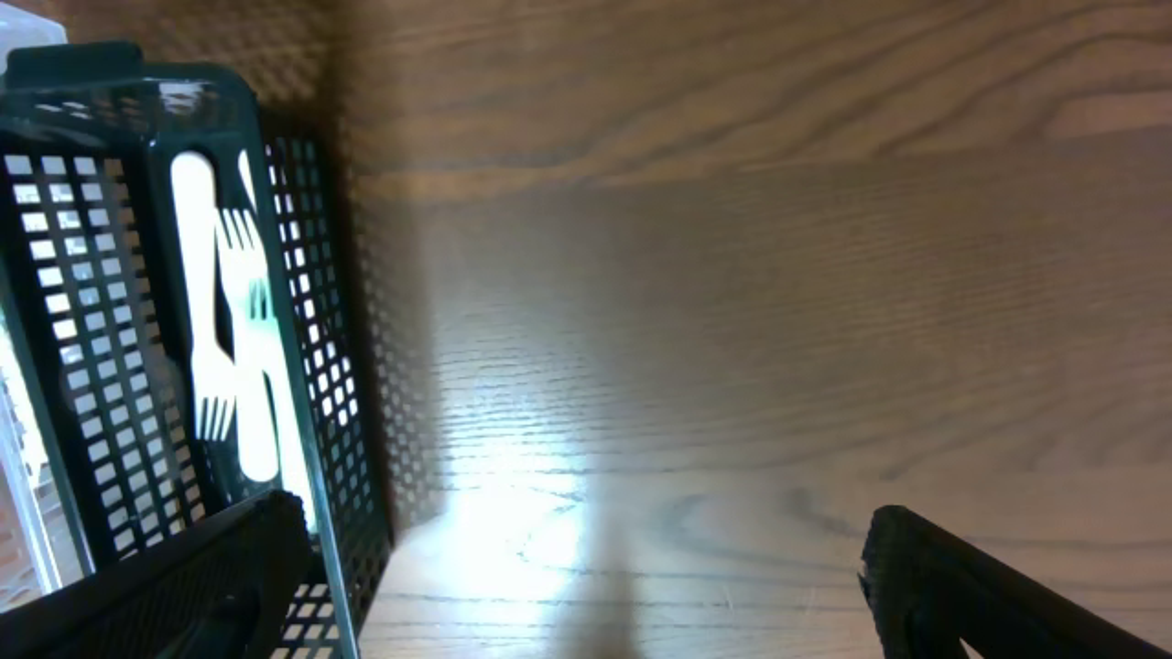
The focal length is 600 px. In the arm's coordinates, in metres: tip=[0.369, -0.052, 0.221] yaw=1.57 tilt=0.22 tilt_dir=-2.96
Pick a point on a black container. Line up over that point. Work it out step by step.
Black container: pixel (103, 112)
Spot straight below the gripper: (600, 302)
Offset right in the picture: about -0.218 m
Offset up in the picture: about 0.093 m
Picture right, in the arm's axes = (cos(yaw), sin(yaw)) = (cos(1.57), sin(1.57)) = (0.001, 1.000)
Picture up, in the arm's axes = (-sin(yaw), cos(yaw)) = (-1.000, 0.001)
Move = offset right * picture right + offset up * picture up = -0.218 * (0.001, 1.000) + 0.093 * (-1.000, 0.001) = (-0.093, -0.218) m
Target = tip + move = (0.369, -0.052) + (-0.093, -0.218) = (0.276, -0.270) m
Length of the move = sqrt((-0.093)^2 + (-0.218)^2) = 0.237 m
Already lined up (within 0.02 m)? 0.237 >= 0.02, so no
